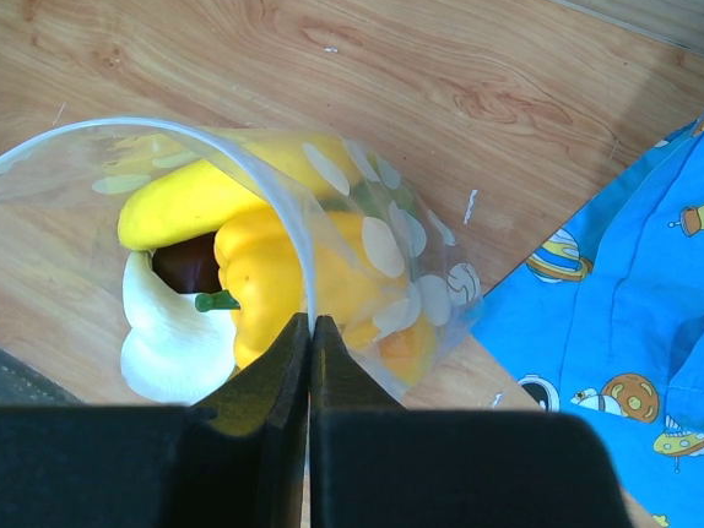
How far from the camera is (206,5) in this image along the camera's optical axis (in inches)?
14.51

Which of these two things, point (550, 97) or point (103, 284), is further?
point (103, 284)

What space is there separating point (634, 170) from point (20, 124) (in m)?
0.487

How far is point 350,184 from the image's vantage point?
225 millimetres

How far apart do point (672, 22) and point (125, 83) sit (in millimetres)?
396

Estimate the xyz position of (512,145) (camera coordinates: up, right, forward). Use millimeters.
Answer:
(84, 113, 342)

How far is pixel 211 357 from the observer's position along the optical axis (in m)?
0.236

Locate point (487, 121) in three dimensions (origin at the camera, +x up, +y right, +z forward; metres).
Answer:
(0.102, 0.097, 0.344)

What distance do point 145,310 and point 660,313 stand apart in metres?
0.324

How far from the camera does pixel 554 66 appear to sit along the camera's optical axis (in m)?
0.335

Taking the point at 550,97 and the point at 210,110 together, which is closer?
the point at 550,97

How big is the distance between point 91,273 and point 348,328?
0.303 meters

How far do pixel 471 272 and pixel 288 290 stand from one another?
0.190 meters

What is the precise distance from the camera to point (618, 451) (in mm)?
341

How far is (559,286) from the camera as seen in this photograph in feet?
1.116

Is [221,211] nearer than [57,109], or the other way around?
[221,211]

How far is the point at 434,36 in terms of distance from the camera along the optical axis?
346 millimetres

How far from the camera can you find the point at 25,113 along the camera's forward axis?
15.61 inches

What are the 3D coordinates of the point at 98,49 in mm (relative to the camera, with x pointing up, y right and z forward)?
(178, -209, 384)

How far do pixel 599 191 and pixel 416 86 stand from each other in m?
0.148

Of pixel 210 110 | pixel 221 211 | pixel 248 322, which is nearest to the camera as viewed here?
pixel 248 322

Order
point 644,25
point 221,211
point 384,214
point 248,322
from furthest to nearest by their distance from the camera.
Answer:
point 644,25 > point 384,214 > point 221,211 > point 248,322

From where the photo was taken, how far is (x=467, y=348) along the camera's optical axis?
354mm
